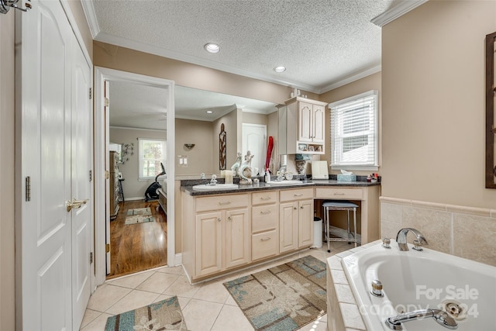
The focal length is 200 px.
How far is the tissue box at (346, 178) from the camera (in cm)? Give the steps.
Edge pixels: (336, 177), (356, 178)
Real size: about 28.9 cm
Size in pixels = sqrt((356 - 336)^2 + (178 - 177)^2) = 20 px
Depth = focal length * real size / size in pixels = 200 * 28.9 / 20 = 289.0 cm
